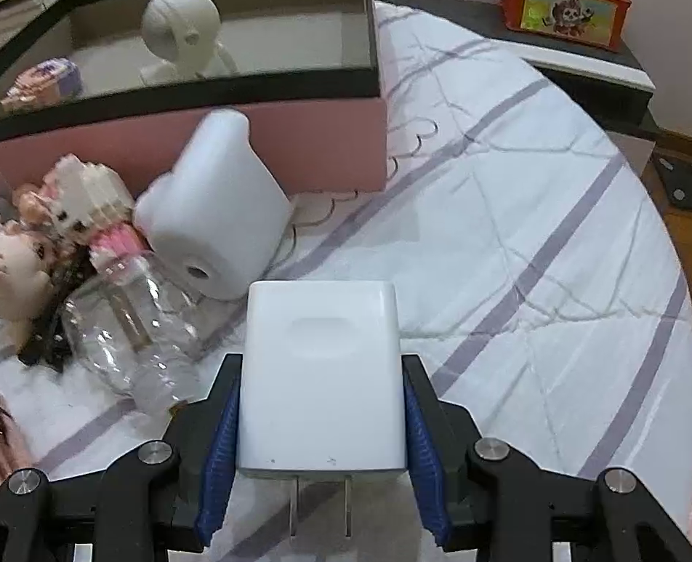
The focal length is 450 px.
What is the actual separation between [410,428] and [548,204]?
0.133 m

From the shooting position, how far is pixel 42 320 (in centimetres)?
15.3

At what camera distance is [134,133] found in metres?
0.167

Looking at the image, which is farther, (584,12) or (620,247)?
(584,12)

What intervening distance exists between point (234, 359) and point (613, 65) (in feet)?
3.843

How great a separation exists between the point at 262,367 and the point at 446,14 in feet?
3.923

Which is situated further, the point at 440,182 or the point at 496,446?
the point at 440,182

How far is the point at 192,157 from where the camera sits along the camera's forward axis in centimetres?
14.4

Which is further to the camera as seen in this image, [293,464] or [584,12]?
[584,12]

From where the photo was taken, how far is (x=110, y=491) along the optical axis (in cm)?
6.3

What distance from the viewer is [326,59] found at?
10.38 inches

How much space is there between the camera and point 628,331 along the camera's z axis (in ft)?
0.475

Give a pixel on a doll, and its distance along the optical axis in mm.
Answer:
[11, 267], 140 mm

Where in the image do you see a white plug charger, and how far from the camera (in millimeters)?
[324,376], 104 millimeters

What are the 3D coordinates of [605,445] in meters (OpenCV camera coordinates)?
(0.085, 0.054, 0.121)

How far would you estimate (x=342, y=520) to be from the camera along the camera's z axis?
4.54 inches

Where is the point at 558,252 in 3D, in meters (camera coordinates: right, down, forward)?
(0.087, -0.011, 0.168)

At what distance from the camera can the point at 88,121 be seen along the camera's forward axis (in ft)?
0.533

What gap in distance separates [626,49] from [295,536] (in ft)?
4.379

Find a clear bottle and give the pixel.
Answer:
(139, 318)
